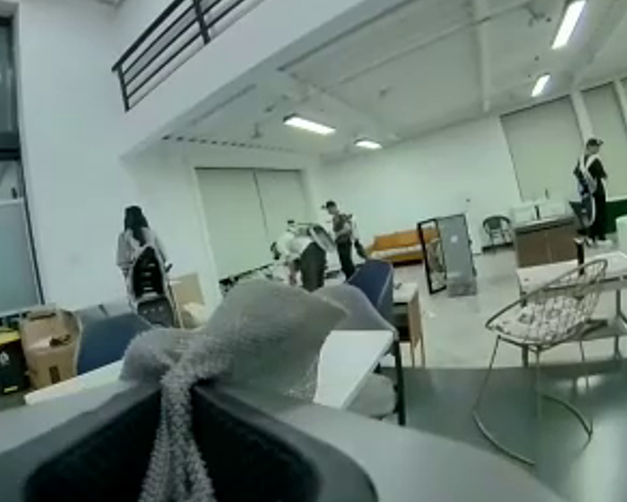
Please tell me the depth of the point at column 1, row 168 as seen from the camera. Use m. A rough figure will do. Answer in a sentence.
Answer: I'd say 2.2 m.
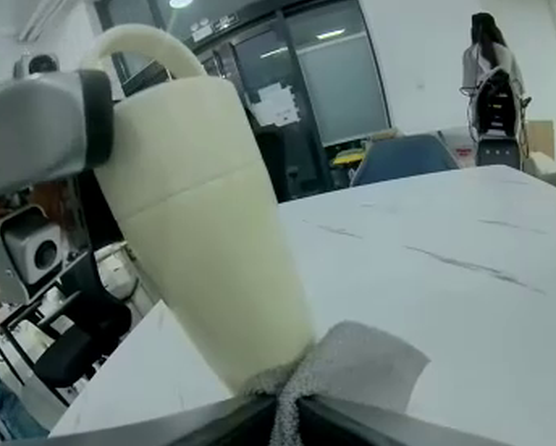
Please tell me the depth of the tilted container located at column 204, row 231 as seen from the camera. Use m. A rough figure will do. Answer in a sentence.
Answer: I'd say 0.1 m.
